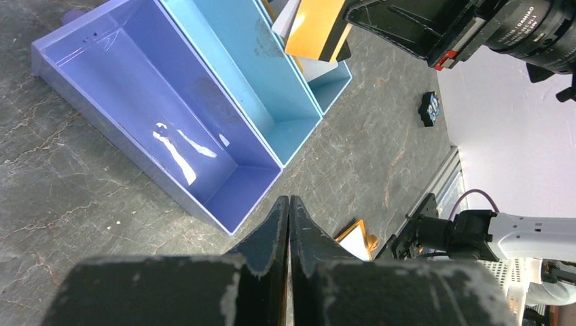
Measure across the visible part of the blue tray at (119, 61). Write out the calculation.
Actual size ~ 16.8 cm
Opposite edges: (75, 19), (266, 191)
Size in the image = sqrt((266 - 75)**2 + (191 - 19)**2) = 257 px
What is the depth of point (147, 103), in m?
0.25
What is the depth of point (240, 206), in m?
0.25
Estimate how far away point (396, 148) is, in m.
0.55
